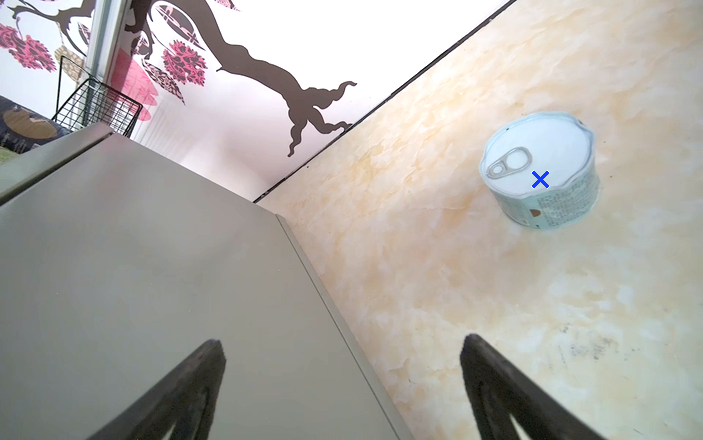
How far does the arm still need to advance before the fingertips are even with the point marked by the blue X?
~11.3 cm

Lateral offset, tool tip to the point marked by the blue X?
right: 15.3 cm

